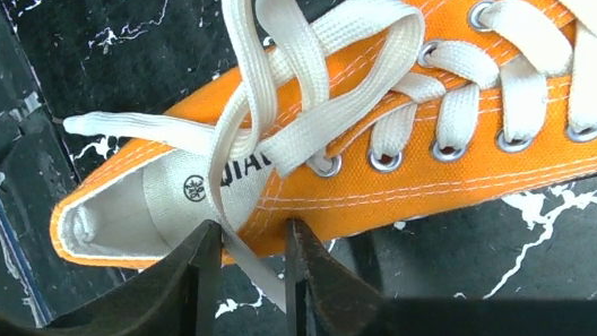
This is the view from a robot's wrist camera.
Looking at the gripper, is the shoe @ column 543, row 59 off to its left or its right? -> right
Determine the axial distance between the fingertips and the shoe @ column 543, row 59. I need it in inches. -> 0.7 in forward.
